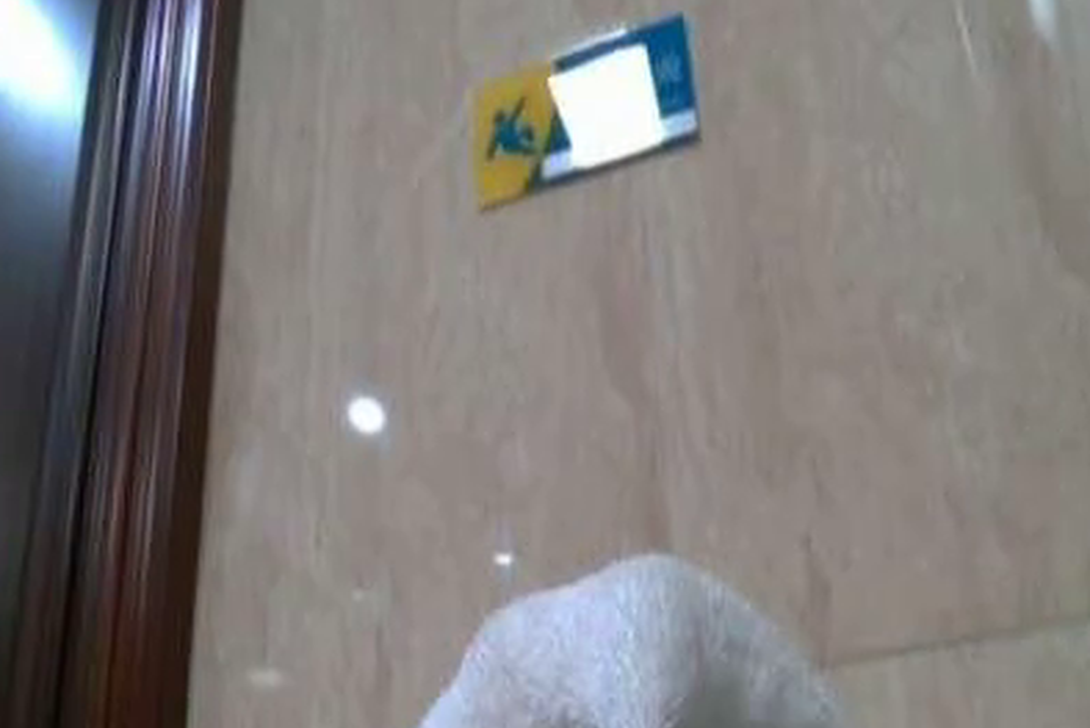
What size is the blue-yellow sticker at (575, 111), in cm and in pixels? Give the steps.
Actual size ≈ 12.1 cm
Opposite edges: (474, 145), (692, 73)
Size in pixels = √((692 − 474)² + (145 − 73)²) = 230 px
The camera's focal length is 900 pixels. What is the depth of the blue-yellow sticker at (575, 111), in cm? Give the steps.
Distance = focal length × actual size / size in pixels = 900 × 12.1 / 230 = 47.3 cm
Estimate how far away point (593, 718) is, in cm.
19.5
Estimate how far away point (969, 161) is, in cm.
40.9
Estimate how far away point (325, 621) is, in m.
0.436
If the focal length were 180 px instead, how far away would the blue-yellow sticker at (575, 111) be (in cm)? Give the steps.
Distance = focal length × actual size / size in pixels = 180 × 12.1 / 230 = 9.5 cm
